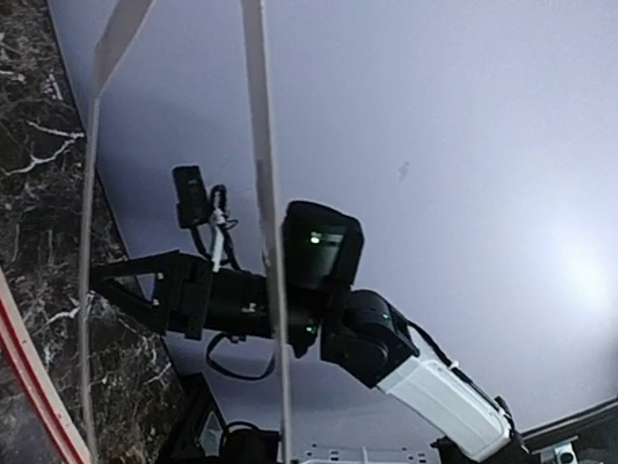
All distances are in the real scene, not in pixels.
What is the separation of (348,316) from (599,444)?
665 mm

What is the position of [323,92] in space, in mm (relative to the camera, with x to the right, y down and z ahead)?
(21, -188, 613)

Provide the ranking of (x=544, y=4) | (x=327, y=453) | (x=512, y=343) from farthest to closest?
1. (x=512, y=343)
2. (x=544, y=4)
3. (x=327, y=453)

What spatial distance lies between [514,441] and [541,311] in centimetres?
28.7

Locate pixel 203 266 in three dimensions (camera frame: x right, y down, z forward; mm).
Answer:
(-82, 27, 359)

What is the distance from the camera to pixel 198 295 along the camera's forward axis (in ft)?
1.166

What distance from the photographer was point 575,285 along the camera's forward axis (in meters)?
0.649

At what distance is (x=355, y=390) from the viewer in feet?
2.305

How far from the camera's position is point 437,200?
635mm

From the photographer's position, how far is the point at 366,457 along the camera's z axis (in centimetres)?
48.1

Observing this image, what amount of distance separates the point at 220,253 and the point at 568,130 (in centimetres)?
52.4

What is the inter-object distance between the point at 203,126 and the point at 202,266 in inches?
12.87

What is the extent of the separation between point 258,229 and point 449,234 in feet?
0.894

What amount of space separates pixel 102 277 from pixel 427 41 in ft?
1.656

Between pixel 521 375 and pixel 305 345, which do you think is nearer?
pixel 305 345

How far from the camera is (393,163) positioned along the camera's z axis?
628mm

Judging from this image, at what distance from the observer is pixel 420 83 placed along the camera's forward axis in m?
0.602

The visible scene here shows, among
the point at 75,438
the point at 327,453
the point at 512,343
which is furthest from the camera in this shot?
the point at 512,343

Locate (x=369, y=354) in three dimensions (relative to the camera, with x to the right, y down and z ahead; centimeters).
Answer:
(5.3, 10.7, 39.5)

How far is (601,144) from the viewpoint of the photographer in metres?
0.598

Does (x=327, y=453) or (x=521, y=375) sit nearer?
(x=327, y=453)

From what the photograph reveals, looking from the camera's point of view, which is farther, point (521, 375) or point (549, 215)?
point (521, 375)

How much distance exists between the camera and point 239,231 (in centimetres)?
65.7
